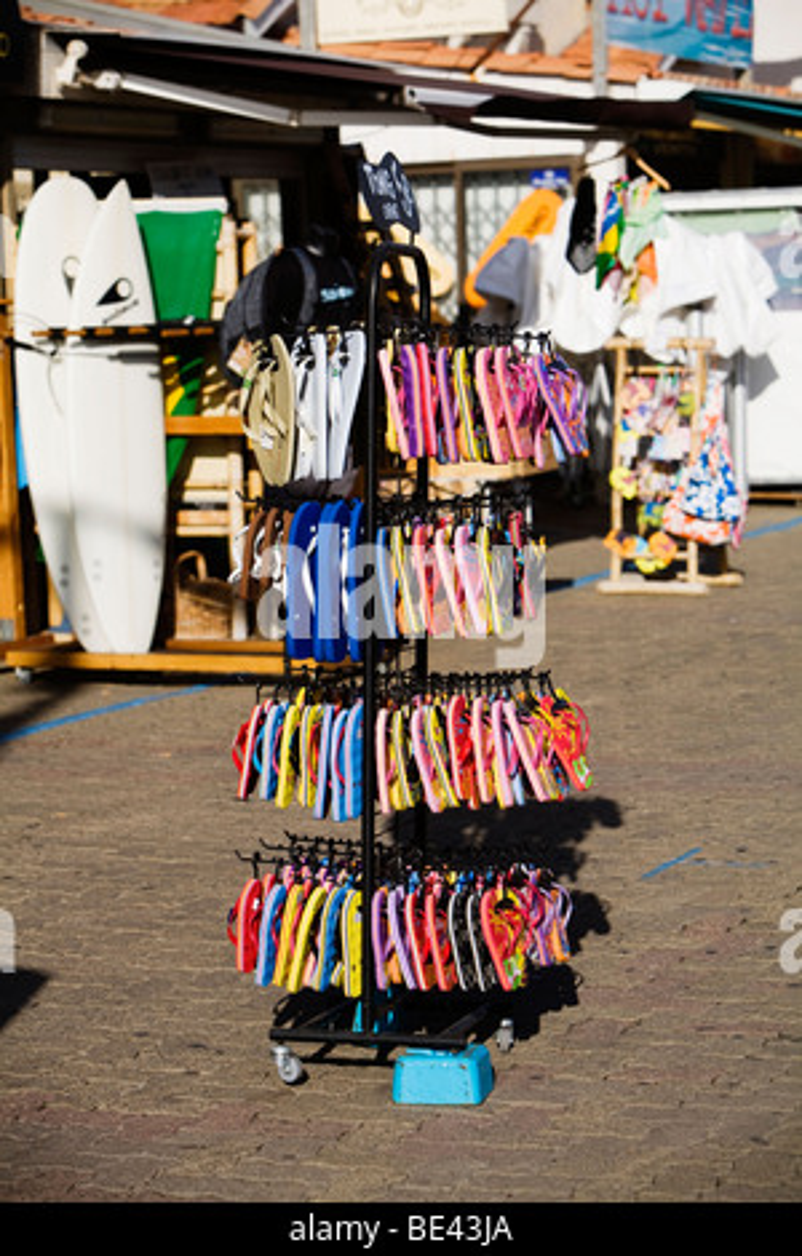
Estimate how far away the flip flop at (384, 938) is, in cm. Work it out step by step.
Opposite edges: (378, 887), (388, 987)
Real size ≈ 24.3 cm
Size in pixels = √((388 - 378)² + (987 - 887)²) = 100 px
Focal length ≈ 2170 px
Depth = focal length · real size / size in pixels = 2170 · 24.3 / 100 = 527.3 cm
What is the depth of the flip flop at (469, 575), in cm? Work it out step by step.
Opposite edges: (462, 525), (479, 638)
Real size ≈ 27.4 cm
Size in pixels = √((479 - 462)² + (638 - 525)²) = 114 px
Depth = focal length · real size / size in pixels = 2170 · 27.4 / 114 = 521.6 cm
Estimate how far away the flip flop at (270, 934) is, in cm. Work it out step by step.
Opposite edges: (278, 882), (260, 986)
Real size ≈ 26.0 cm
Size in pixels = √((278 - 260)² + (986 - 882)²) = 106 px
Depth = focal length · real size / size in pixels = 2170 · 26.0 / 106 = 532.3 cm
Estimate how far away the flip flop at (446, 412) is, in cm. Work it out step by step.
Opposite edges: (441, 347), (453, 463)
Real size ≈ 28.3 cm
Size in pixels = √((453 - 441)² + (463 - 347)²) = 117 px
Depth = focal length · real size / size in pixels = 2170 · 28.3 / 117 = 524.9 cm
